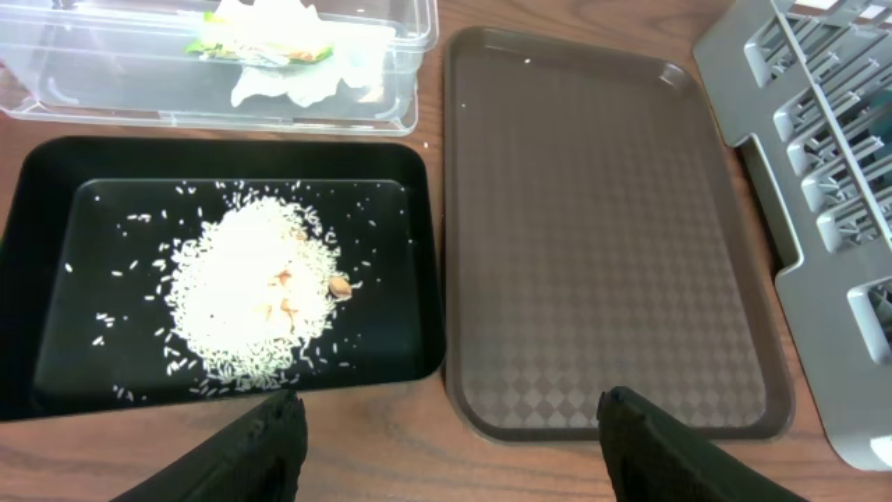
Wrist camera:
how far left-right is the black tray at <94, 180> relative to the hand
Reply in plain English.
Measured sideways from the fingers, the position of the black tray at <94, 180> is 26.9 cm left.
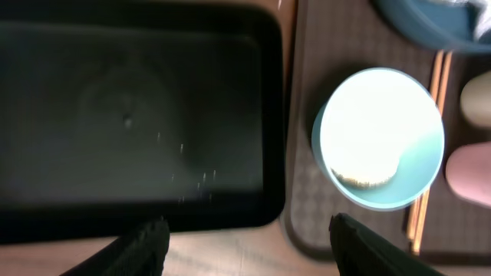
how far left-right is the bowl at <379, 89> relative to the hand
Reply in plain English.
Measured sideways from the fingers, the position of the bowl at <379, 89> is 13.4 cm right.
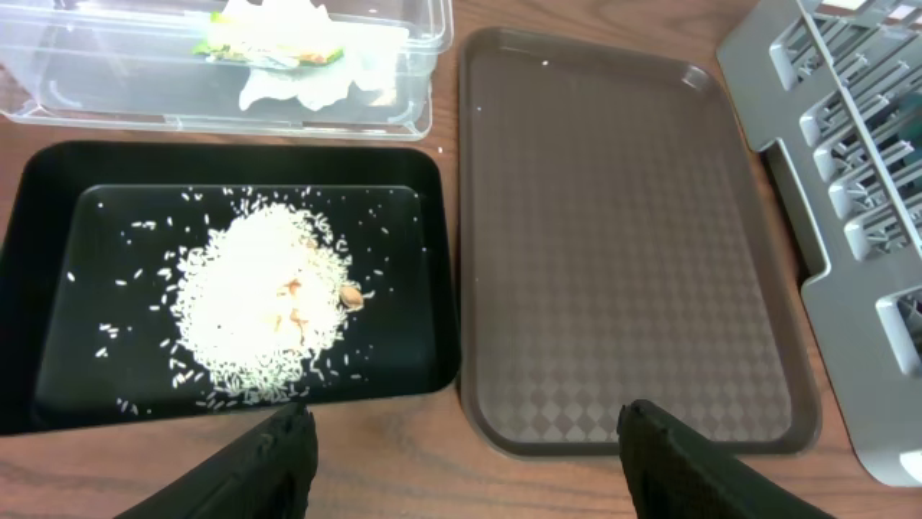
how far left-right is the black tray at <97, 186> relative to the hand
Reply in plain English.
Measured sideways from the fingers, the position of the black tray at <97, 186> is 26.9 cm left.
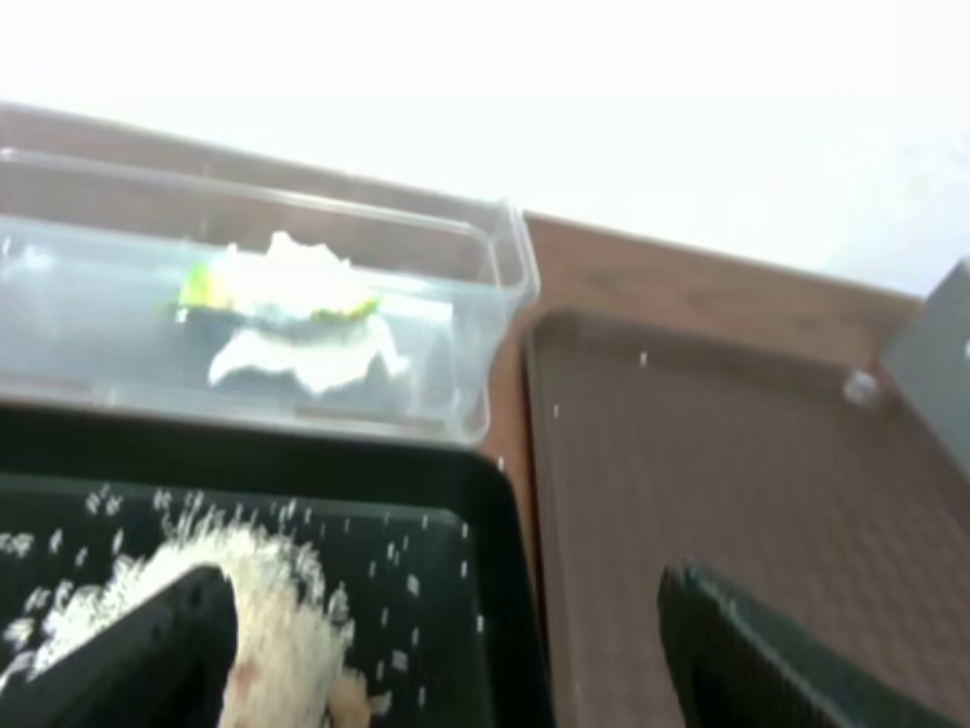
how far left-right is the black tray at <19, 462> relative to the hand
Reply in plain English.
Measured sideways from the fingers, the position of the black tray at <19, 462> is 19.2 cm left.
